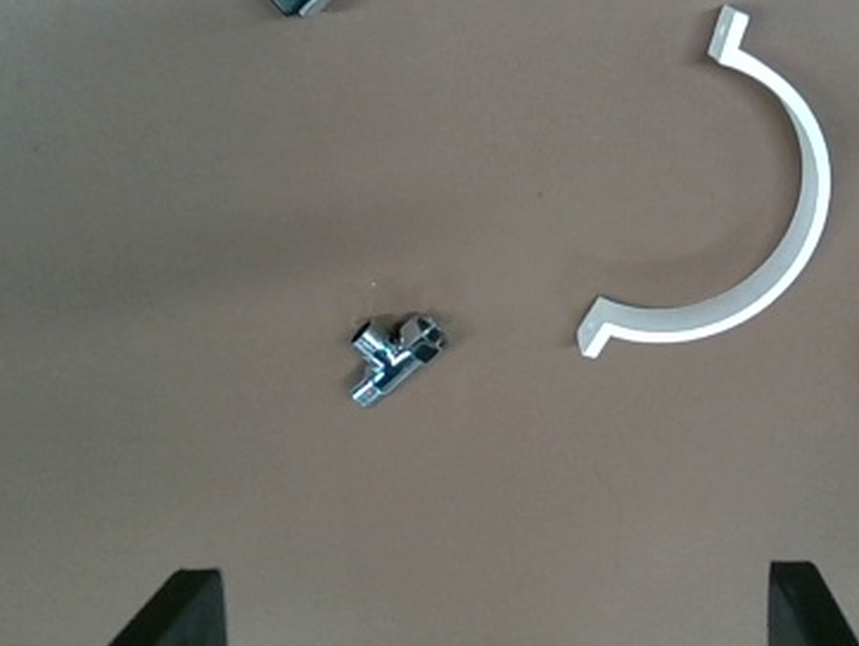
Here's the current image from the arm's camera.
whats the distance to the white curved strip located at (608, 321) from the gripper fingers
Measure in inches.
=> 13.1
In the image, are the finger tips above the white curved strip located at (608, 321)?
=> no
